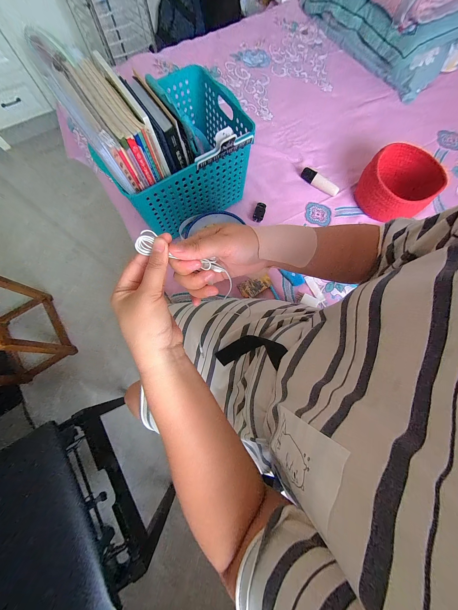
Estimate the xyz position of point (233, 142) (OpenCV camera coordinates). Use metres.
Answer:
(0.010, -0.351, 0.449)

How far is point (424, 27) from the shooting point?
2.346 feet

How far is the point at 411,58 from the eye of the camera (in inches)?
29.62

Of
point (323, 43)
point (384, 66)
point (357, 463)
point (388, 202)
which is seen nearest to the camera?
point (357, 463)

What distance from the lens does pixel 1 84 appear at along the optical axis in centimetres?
113.4

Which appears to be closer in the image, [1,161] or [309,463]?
[309,463]

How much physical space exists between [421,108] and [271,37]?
66.3 centimetres

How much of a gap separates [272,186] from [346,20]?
2.571 ft

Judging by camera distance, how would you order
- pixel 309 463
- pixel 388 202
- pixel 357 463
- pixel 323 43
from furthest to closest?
pixel 323 43, pixel 388 202, pixel 309 463, pixel 357 463

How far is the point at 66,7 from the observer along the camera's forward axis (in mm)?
1081

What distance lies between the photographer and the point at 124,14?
1.057 m

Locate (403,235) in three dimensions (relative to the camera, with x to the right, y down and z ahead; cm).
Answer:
(22.7, -9.0, 26.9)

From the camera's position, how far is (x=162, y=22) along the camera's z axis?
1.147m

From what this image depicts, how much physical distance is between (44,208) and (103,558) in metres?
2.148

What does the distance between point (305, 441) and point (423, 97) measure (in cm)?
128.3

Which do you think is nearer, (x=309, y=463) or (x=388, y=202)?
(x=309, y=463)

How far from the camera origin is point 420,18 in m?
0.694

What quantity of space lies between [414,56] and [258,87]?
57.3cm

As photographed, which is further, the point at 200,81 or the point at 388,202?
the point at 388,202

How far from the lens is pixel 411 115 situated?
775 millimetres

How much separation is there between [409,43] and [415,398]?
1.248 metres

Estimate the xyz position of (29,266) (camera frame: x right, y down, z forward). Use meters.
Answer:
(-1.042, -0.201, 1.083)

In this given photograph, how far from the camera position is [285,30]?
0.865 m
